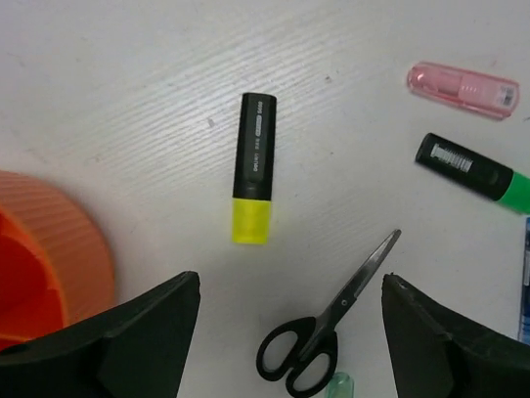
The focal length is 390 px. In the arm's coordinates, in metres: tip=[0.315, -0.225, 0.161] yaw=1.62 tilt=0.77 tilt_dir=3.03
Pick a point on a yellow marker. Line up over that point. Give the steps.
Yellow marker: pixel (256, 127)
Going straight down, the gripper lands at: (268, 237)
Error right in the picture: about -0.007 m
Error up in the picture: about 0.077 m
Picture right, in the arm's axes = (cos(yaw), sin(yaw)) = (cos(1.62), sin(1.62)) = (-0.049, 0.999)
Picture up, in the arm's axes = (-sin(yaw), cos(yaw)) = (-0.999, -0.049)
Move = error right * picture right + error up * picture up = -0.007 * (-0.049, 0.999) + 0.077 * (-0.999, -0.049) = (-0.077, -0.011) m
New position = tip + move = (0.315, -0.225) + (-0.077, -0.011) = (0.238, -0.236) m
Distance to move = sqrt((-0.077)^2 + (-0.011)^2) = 0.078 m
Lined up already (within 0.02 m)? 0.078 >= 0.02, so no
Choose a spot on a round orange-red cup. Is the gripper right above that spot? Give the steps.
Round orange-red cup: pixel (54, 261)
Going straight down, the gripper lands at: (268, 237)
Error right in the picture: about -0.111 m
Error up in the picture: about -0.001 m
Picture right, in the arm's axes = (cos(yaw), sin(yaw)) = (cos(1.62), sin(1.62)) = (-0.049, 0.999)
Picture up, in the arm's axes = (-sin(yaw), cos(yaw)) = (-0.999, -0.049)
Move = error right * picture right + error up * picture up = -0.111 * (-0.049, 0.999) + (-0.001) * (-0.999, -0.049) = (0.006, -0.111) m
New position = tip + move = (0.315, -0.225) + (0.006, -0.111) = (0.321, -0.336) m
Distance to move = sqrt(0.006^2 + (-0.111)^2) = 0.111 m
Lined up (within 0.02 m)? 0.111 >= 0.02, so no
